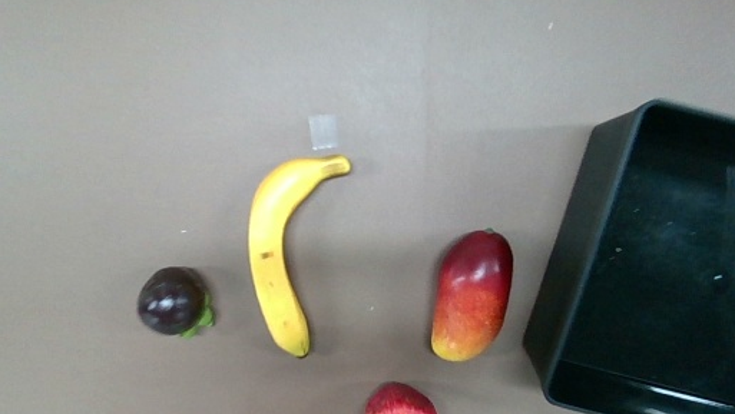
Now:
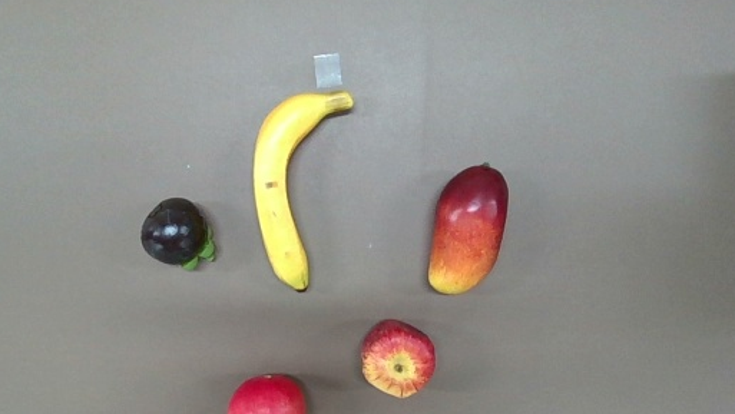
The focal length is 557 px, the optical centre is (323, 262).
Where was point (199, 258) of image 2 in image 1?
[198, 327]
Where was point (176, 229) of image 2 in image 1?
[172, 302]
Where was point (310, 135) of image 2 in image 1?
[307, 199]
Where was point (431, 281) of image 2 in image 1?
[434, 348]
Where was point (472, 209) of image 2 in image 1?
[474, 278]
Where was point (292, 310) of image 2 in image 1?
[294, 373]
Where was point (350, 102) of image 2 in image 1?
[346, 167]
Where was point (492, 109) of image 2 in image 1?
[495, 168]
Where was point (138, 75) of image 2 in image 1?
[129, 140]
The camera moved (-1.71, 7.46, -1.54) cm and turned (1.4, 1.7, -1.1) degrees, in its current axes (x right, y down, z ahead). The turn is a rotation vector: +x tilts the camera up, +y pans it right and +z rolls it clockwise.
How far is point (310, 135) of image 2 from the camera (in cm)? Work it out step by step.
In image 1: (307, 199)
Lens distortion: small
Without the rotation = (307, 199) rotated by (-1.4, -1.7, 1.1) degrees = (292, 212)
Disparity in y = 212 - 135 = 77 px
Pixels from centre = 212 - 262 = -50 px
Depth = (focal length × move down - pixels from centre × move ahead) / disparity = (557 × 7.46 - (-50) × (-1.54)) / 77 = (4155.22 - 77) / 77 = 4078.22 / 77 = 53.0 cm
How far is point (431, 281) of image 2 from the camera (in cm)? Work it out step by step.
In image 1: (434, 348)
Lens distortion: small
Without the rotation = (434, 348) rotated by (-1.4, -1.7, 1.1) degrees = (416, 363)
Disparity in y = 363 - 281 = 82 px
Pixels from centre = 363 - 262 = 101 px
Depth = (focal length × move down - pixels from centre × move ahead) / disparity = (557 × 7.46 - 101 × (-1.54)) / 82 = (4155.22 - (-155.54)) / 82 = 4310.76 / 82 = 52.6 cm
